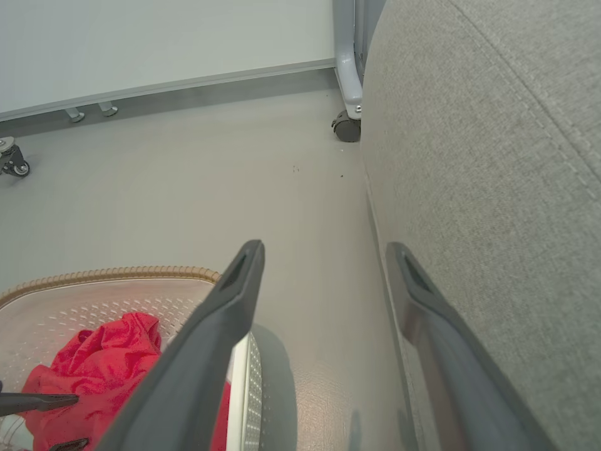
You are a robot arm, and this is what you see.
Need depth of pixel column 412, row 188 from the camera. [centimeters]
~20.3 cm
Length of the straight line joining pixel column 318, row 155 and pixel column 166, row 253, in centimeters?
~32.4 cm
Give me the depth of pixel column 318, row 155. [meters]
~0.598 m
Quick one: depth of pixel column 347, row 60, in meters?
~0.629 m
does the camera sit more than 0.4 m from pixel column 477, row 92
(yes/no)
no
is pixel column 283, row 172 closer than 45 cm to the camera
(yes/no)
no
